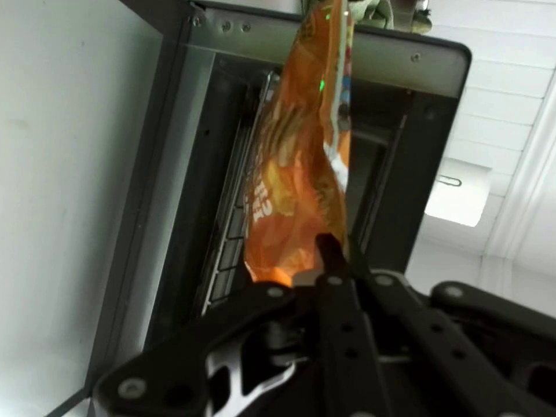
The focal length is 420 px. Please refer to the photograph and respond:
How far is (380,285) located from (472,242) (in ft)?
4.963

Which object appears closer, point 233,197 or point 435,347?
point 435,347

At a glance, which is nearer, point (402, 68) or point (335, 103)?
point (335, 103)

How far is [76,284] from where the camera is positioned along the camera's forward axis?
0.244m

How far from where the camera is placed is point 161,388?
83 millimetres

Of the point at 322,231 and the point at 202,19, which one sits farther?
the point at 202,19

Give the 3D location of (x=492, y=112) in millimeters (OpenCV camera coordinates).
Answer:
(641, -290, 1313)

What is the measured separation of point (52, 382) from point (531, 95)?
138.6 cm

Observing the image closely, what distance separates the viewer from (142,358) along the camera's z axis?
0.303ft

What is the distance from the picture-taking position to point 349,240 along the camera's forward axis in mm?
158

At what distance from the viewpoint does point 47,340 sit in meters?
0.234

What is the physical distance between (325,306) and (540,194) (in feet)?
4.824

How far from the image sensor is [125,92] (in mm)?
237

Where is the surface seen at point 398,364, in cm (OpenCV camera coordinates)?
(2.7, 3.5, 9.7)

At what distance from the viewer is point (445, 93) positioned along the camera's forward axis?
250 millimetres

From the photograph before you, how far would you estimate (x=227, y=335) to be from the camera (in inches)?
3.94

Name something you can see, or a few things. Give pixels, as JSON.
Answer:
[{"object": "dark wire rack", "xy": [231, 238]}]

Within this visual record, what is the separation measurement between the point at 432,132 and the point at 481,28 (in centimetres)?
118.5
